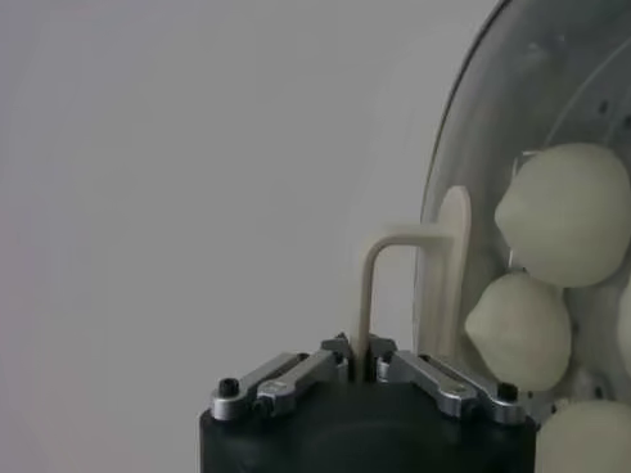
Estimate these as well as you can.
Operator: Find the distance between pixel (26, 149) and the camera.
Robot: 48.5 centimetres
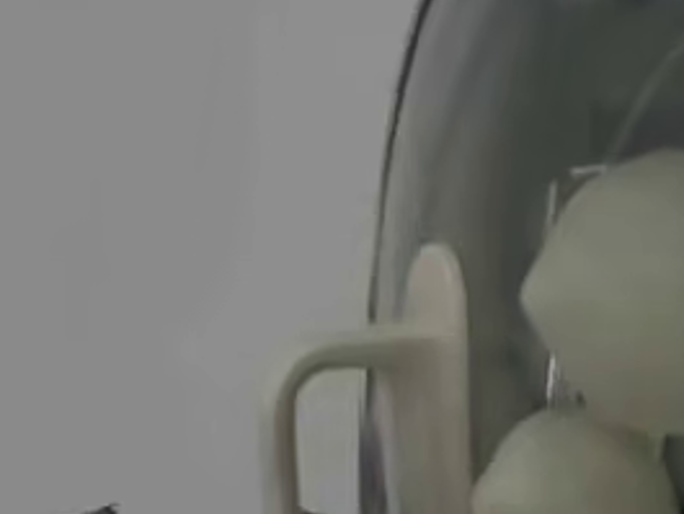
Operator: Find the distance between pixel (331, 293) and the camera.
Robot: 50.4 centimetres
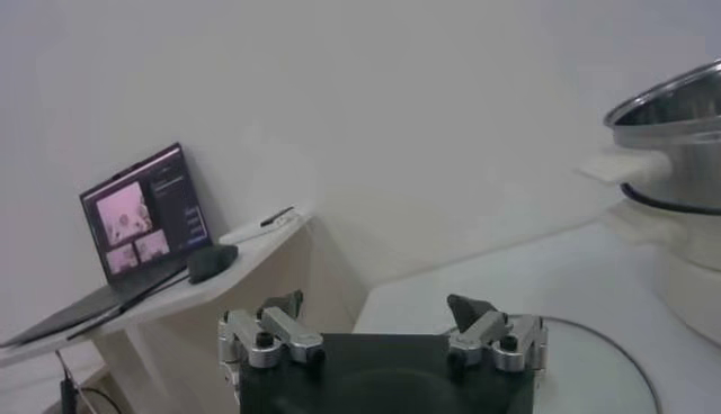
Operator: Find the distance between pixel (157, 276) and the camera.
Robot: 71.6 centimetres
